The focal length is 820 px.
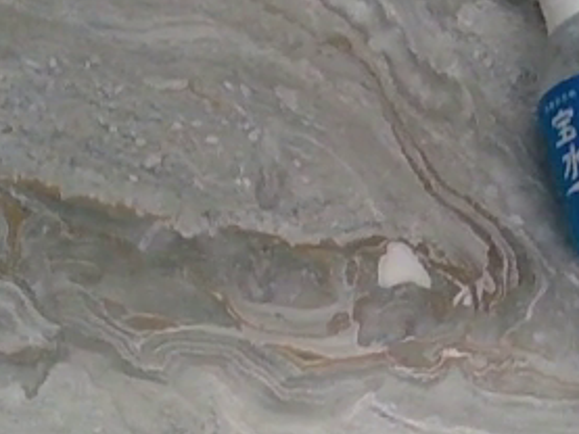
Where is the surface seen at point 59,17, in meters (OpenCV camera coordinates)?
(-0.077, -0.066, 0.293)

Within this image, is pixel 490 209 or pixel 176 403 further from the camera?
pixel 490 209

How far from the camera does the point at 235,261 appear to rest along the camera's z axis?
284 mm

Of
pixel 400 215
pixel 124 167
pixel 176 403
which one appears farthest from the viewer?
pixel 400 215

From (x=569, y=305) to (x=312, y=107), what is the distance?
0.423ft

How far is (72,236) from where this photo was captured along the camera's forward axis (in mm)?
271

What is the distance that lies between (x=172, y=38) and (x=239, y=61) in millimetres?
25

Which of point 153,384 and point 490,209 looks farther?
point 490,209

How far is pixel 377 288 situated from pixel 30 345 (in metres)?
0.119

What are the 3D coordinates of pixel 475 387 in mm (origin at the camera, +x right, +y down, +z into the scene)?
(69, 63, 297)

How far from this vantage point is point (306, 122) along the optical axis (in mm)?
310

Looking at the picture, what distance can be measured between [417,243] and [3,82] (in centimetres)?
15.2

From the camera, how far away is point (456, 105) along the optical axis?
13.14 inches

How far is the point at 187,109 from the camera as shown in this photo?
0.974 feet

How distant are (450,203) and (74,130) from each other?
0.459ft

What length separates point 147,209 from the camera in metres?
0.281

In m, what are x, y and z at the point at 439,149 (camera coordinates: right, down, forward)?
(0.060, -0.027, 0.325)

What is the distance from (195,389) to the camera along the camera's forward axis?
0.875ft

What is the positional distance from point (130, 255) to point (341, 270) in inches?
2.90

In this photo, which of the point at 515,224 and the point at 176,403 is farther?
the point at 515,224

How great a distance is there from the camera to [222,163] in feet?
0.967

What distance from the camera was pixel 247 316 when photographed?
280mm

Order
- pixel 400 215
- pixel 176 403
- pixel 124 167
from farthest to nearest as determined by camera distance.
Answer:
pixel 400 215, pixel 124 167, pixel 176 403
